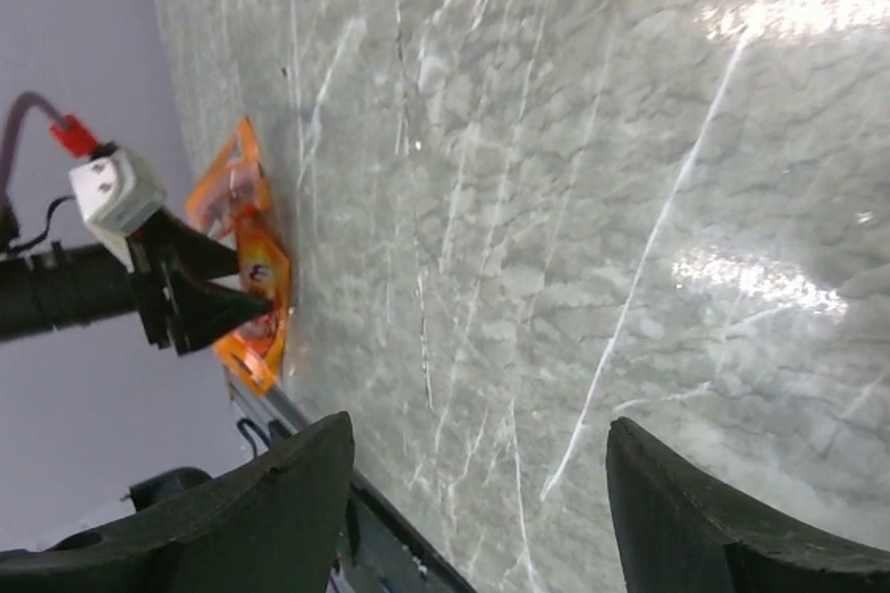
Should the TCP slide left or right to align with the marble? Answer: right
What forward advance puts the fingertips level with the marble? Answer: 6.8 cm
